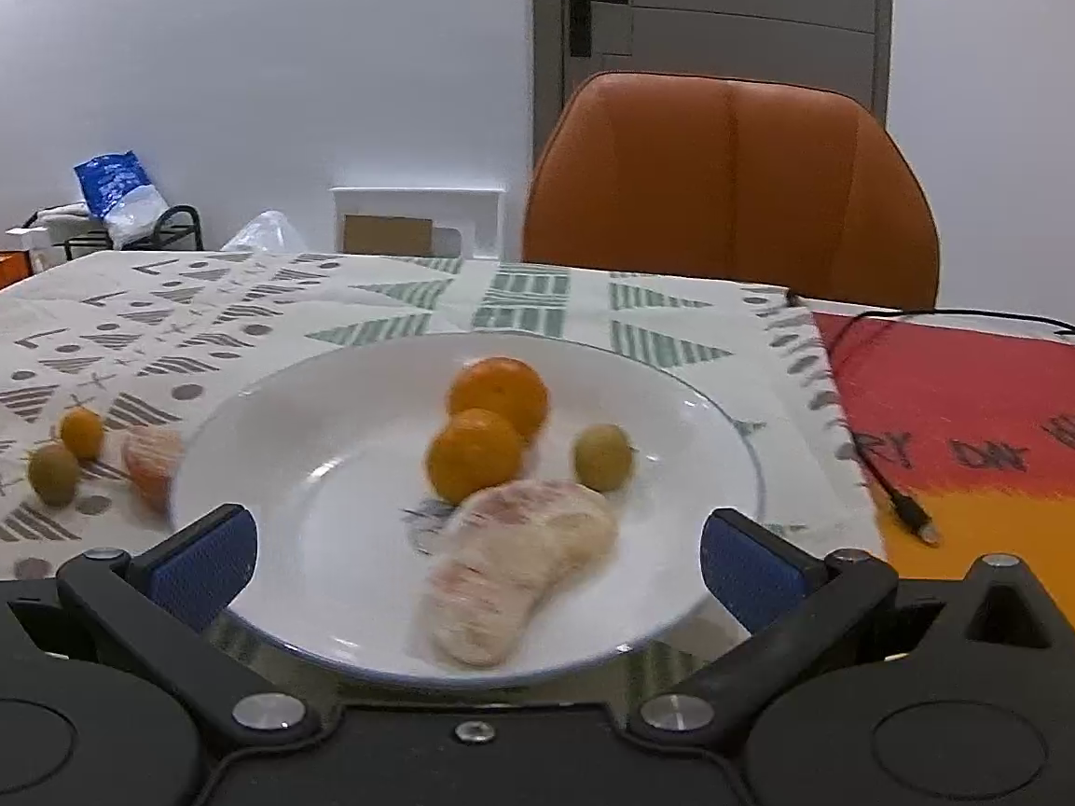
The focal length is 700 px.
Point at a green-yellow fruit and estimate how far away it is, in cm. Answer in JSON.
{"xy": [602, 451], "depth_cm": 26.1}
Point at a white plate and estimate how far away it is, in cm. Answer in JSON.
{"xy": [323, 442], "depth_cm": 28.8}
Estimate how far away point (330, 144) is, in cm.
178.5
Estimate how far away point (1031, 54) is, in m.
0.753
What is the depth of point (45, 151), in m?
1.998
